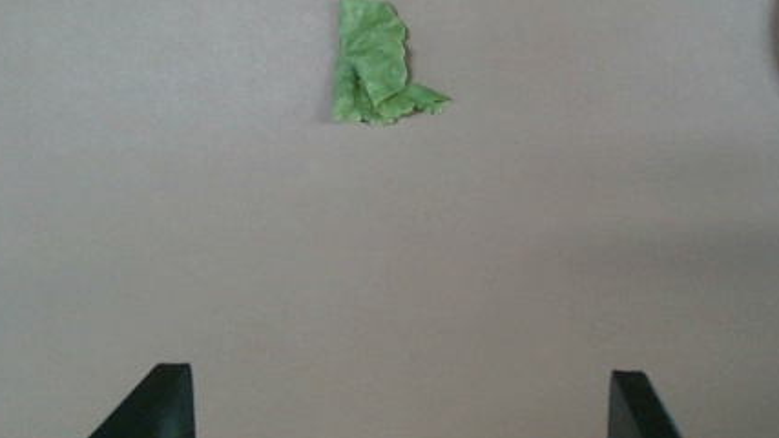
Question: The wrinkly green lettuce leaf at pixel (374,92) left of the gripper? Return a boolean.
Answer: True

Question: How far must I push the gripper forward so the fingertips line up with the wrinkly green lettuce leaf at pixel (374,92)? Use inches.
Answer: 17.2 in

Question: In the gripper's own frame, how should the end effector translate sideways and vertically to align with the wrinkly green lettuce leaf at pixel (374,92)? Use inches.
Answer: Left: 2.0 in, up: 2.4 in

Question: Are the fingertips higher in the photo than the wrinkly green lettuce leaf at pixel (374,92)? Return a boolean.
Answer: False

